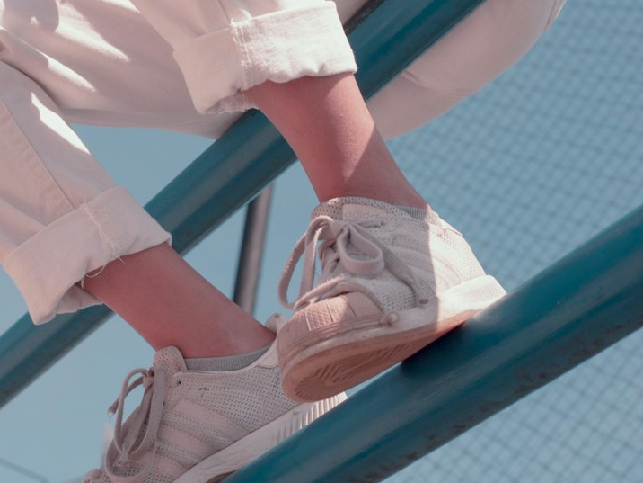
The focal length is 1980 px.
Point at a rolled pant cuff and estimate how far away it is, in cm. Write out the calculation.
Location: (264, 56)
Edges: (185, 77), (343, 31)
Span in the image = √((343 − 185)² + (77 − 31)²) = 165 px
Real span ≈ 13.5 cm
Depth = focal length × real span ÷ span in the image = 1980 × 13.5 ÷ 165 = 162.0 cm
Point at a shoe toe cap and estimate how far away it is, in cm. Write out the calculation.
Location: (328, 319)
Edges: (278, 337), (374, 302)
Span in the image = √((374 − 278)² + (337 − 302)²) = 102 px
Real span ≈ 7.8 cm
Depth = focal length × real span ÷ span in the image = 1980 × 7.8 ÷ 102 = 151.4 cm
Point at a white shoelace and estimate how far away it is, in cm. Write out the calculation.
Location: (338, 259)
Edges: (282, 275), (388, 248)
Span in the image = √((388 − 282)² + (275 − 248)²) = 109 px
Real span ≈ 8.7 cm
Depth = focal length × real span ÷ span in the image = 1980 × 8.7 ÷ 109 = 158.0 cm
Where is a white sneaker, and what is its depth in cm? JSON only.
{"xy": [176, 448], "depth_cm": 173.1}
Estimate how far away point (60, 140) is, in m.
1.849
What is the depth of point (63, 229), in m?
1.787
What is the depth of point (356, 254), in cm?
157.5
